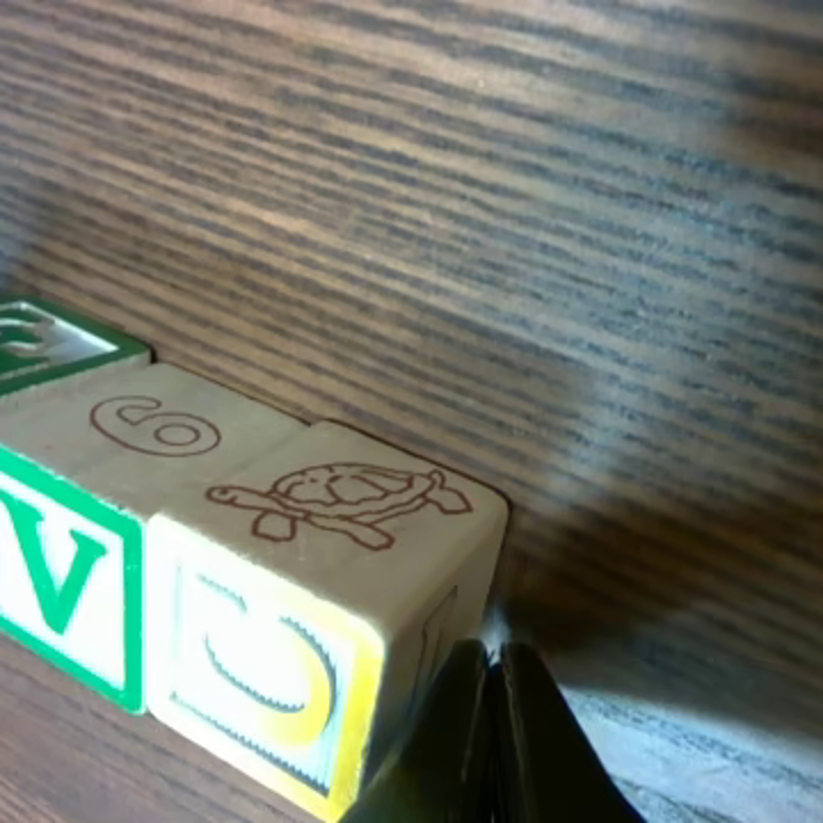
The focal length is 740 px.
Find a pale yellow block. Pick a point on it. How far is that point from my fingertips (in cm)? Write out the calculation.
Where the fingertips would meet: pixel (485, 680), depth ≈ 9.5 cm
Pale yellow block: pixel (323, 558), depth ≈ 8.0 cm
Forward = object depth - fingertip depth = 8.0 - 9.5 = -1.5 cm
Right of the fingertips ≈ -1.8 cm
Down from the fingertips ≈ -1.9 cm
Total distance = √(forward² + right² + down²) = √((-1.5)² + (-1.8)² + (-1.9)²) = 3.0 cm
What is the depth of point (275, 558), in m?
0.08
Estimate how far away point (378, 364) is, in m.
0.10
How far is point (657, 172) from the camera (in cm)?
7.6
